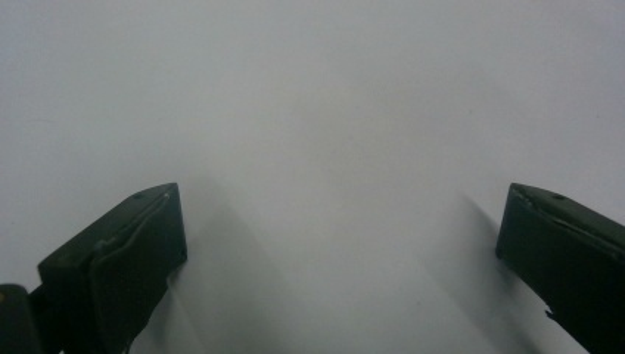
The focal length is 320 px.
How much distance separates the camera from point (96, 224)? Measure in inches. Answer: Relative to the camera, point (96, 224) sits at a depth of 2.5 inches.
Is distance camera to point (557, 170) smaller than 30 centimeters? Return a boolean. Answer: true
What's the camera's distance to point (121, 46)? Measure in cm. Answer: Point (121, 46) sits 13.6 centimeters from the camera.
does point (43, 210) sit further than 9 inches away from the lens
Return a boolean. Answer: false
